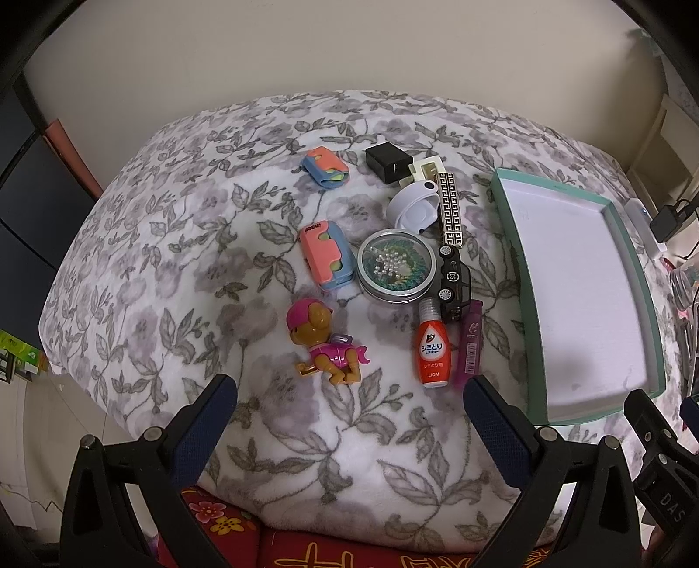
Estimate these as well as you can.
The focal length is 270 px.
What's the round tin's width?
A: 26 cm
B: 7 cm
C: 50 cm
D: 13 cm

B

Determine whether the floral bedspread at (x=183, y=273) or the round tin is closer to the camera.
A: the round tin
B: the floral bedspread

A

